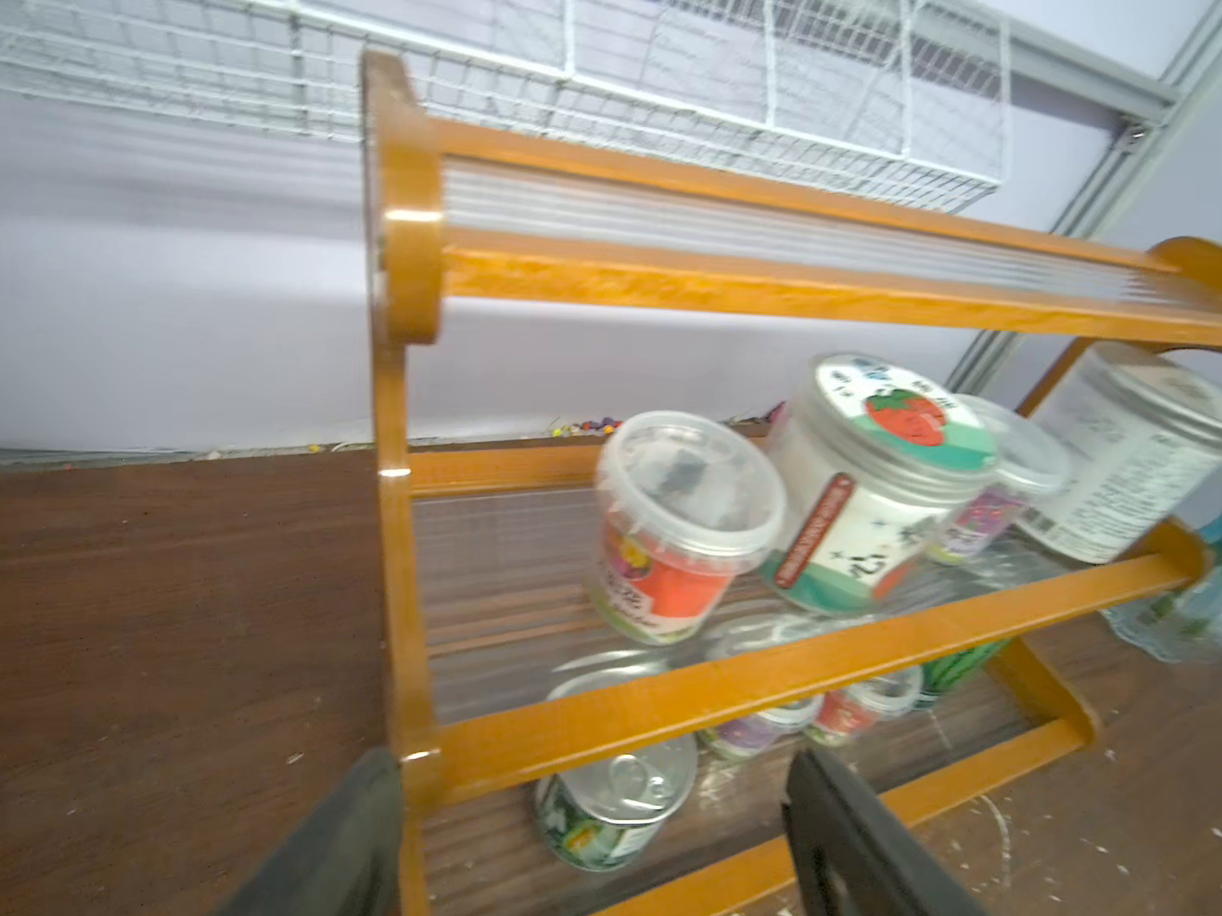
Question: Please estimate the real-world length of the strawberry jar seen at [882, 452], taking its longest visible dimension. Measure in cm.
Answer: 11.2 cm

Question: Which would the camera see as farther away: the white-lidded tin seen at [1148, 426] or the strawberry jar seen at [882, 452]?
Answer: the white-lidded tin

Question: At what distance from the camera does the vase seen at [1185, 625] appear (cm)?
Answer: 49.4 cm

